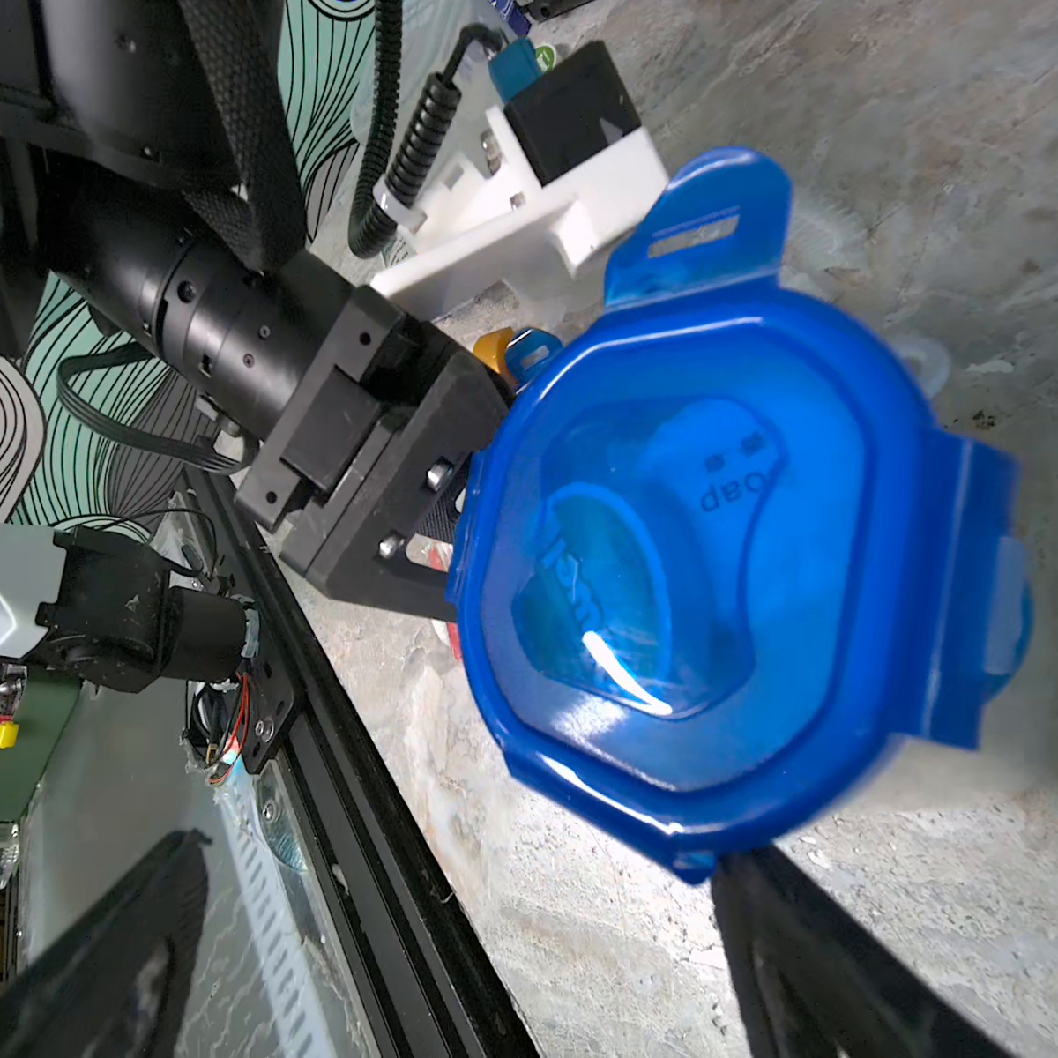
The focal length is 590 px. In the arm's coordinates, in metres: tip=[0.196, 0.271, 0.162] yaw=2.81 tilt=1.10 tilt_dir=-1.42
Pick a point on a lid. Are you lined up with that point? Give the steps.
Lid: pixel (727, 586)
Going straight down, the gripper lands at: (769, 848)
Error right in the image ≈ 0.045 m (as if seen from straight overhead; perspective puts the point's pixel left of the landing spot)
Error up in the image ≈ 0.037 m
Image right, in the arm's axes = (cos(yaw), sin(yaw)) = (cos(2.81), sin(2.81)) = (-0.946, 0.326)
Image up, in the arm's axes = (-sin(yaw), cos(yaw)) = (-0.326, -0.946)
Move = error right · image right + error up · image up = 0.045 · (-0.946, 0.326) + 0.037 · (-0.326, -0.946) = (-0.055, -0.020) m
Target = tip + move = (0.196, 0.271) + (-0.055, -0.020) = (0.141, 0.251) m
Distance to move = √((-0.055)² + (-0.020)²) = 0.059 m
Lined up (within 0.02 m)? 0.059 ≥ 0.02, so no
